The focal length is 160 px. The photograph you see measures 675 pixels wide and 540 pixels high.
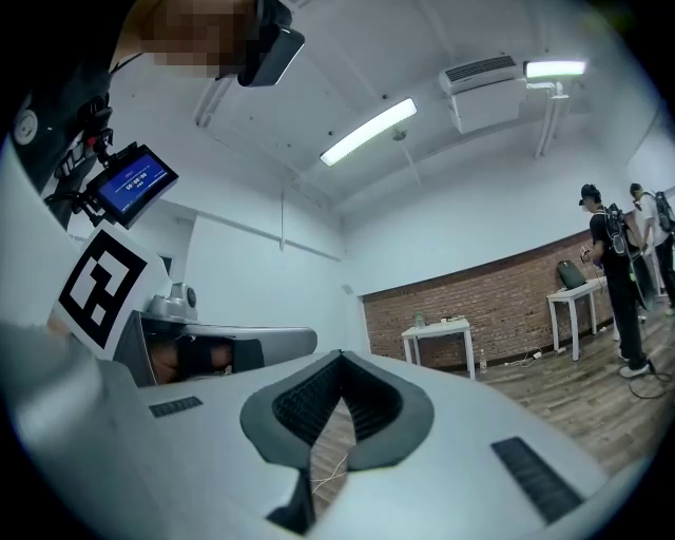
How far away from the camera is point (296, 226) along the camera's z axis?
229.5 cm

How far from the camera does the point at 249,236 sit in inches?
65.97

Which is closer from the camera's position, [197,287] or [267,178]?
[197,287]

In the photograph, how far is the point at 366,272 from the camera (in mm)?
2857

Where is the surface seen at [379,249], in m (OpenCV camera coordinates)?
(0.694, -0.442, 2.755)

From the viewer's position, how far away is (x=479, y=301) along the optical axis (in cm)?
180.2

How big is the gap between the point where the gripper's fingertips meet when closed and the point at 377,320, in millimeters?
2844

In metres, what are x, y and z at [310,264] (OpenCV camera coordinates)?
(-0.449, -0.152, 2.364)

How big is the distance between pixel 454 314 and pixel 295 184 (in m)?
3.240

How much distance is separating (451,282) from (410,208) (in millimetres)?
1385

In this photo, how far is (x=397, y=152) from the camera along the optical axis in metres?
2.039

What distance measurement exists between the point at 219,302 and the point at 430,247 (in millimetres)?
2774

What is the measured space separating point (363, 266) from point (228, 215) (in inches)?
88.85

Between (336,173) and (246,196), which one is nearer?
(246,196)

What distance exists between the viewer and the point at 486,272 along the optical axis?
1.779 meters

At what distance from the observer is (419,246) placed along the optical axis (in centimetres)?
233.1

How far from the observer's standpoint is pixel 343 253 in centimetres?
311.4

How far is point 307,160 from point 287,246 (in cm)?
144.3

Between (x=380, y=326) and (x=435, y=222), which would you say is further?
(x=380, y=326)

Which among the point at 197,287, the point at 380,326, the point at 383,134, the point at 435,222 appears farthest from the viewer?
the point at 380,326

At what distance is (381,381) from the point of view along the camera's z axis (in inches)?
2.66

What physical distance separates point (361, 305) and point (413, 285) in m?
1.027

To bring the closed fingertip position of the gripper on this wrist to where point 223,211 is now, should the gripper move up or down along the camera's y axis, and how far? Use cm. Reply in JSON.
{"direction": "up", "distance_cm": 74.9}

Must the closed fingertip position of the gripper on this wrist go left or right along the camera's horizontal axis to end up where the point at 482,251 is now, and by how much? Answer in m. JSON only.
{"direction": "right", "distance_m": 1.974}

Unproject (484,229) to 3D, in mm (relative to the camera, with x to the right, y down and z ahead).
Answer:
(2043, -636, 1738)

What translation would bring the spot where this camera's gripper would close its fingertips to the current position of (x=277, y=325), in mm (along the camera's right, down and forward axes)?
(-708, 534, 1594)

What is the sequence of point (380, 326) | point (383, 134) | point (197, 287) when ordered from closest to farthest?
point (197, 287) → point (383, 134) → point (380, 326)
